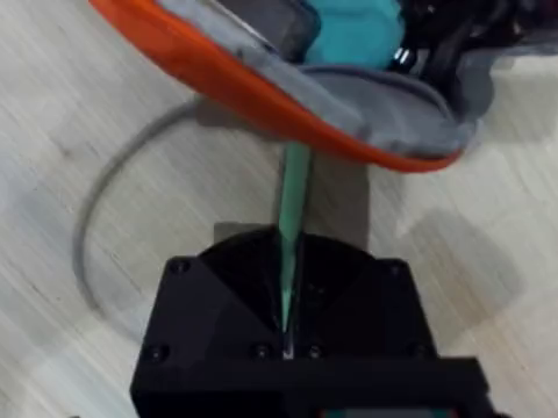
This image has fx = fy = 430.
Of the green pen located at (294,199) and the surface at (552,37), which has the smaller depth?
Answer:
The surface at (552,37)
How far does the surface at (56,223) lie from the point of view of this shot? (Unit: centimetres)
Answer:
Roughly 21.2 cm
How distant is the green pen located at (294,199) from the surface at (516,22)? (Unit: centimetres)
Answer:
Roughly 10.8 cm
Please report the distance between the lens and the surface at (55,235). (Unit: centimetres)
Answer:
Roughly 21.4 cm
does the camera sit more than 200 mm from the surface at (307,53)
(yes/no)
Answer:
No
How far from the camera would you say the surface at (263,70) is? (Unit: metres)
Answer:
Roughly 0.107 m
